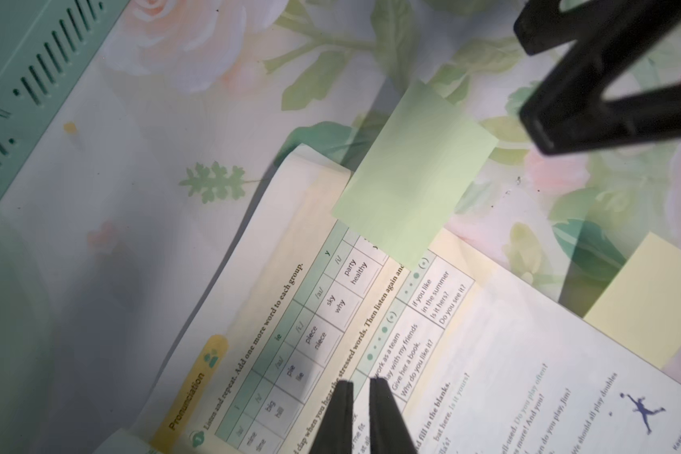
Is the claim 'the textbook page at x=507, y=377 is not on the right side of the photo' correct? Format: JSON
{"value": "no"}
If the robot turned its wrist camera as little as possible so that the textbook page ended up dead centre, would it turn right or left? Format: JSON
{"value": "right"}
